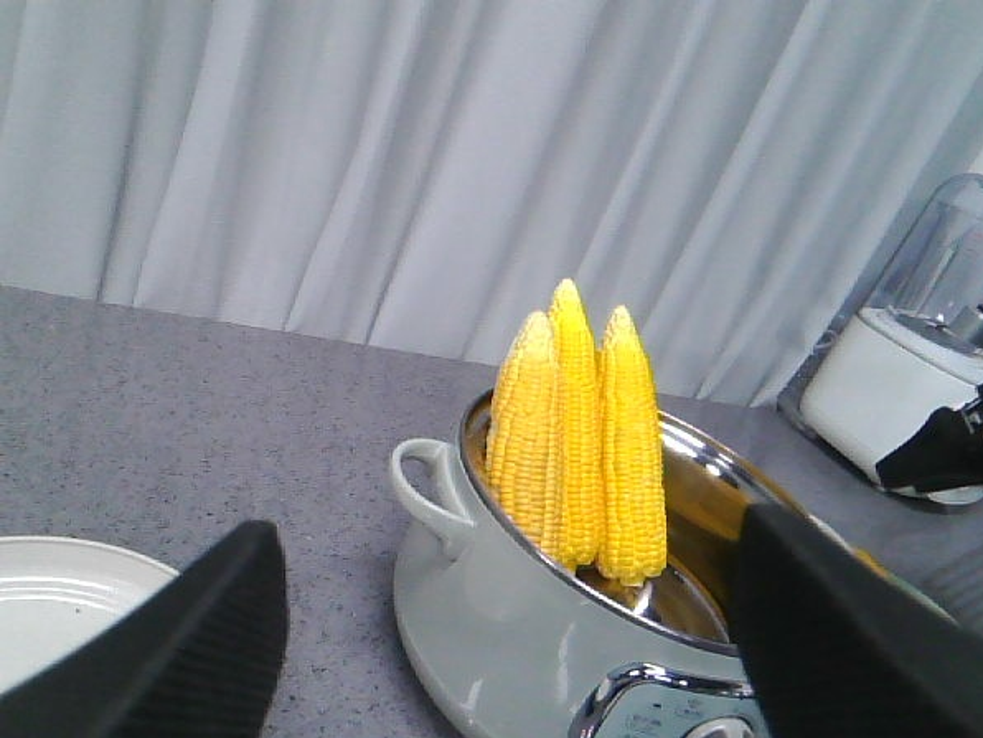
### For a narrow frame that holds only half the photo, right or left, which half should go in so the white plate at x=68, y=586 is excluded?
Right

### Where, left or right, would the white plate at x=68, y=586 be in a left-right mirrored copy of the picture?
Right

